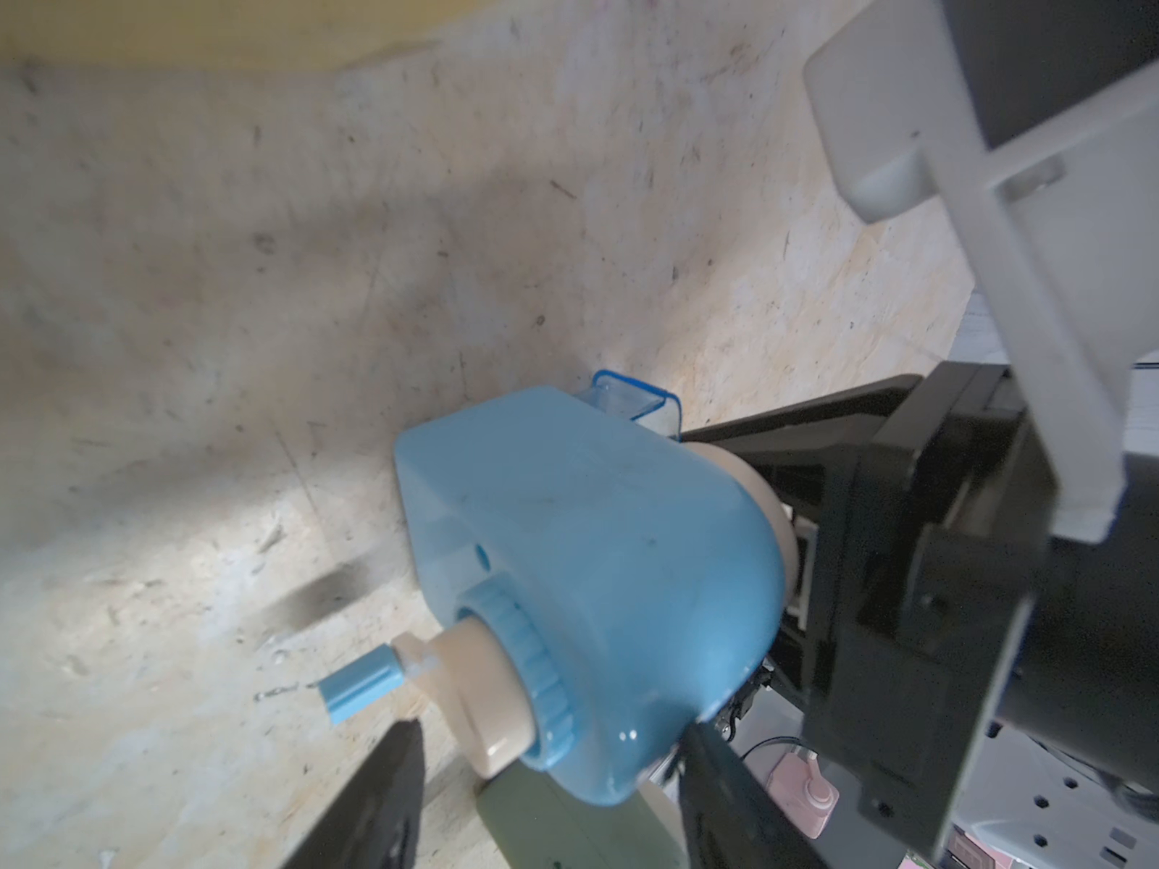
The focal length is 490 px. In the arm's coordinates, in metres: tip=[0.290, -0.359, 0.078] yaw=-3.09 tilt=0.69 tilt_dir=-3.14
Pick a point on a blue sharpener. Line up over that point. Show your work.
Blue sharpener: pixel (584, 543)
Where the gripper would land: (528, 723)
Gap right in the picture: about 0.015 m
Gap up in the picture: about 0.033 m
Picture right, in the arm's axes = (cos(yaw), sin(yaw)) = (cos(-3.09), sin(-3.09)) = (-0.999, -0.052)
Picture up, in the arm's axes = (-sin(yaw), cos(yaw)) = (0.052, -0.999)
Move = gap right * picture right + gap up * picture up = 0.015 * (-0.999, -0.052) + 0.033 * (0.052, -0.999) = (-0.013, -0.034) m
Goal = tip + move = (0.290, -0.359) + (-0.013, -0.034) = (0.277, -0.393) m
Length of the move = sqrt((-0.013)^2 + (-0.034)^2) = 0.036 m
Lined up before moving (within 0.02 m)? 0.036 >= 0.02, so no
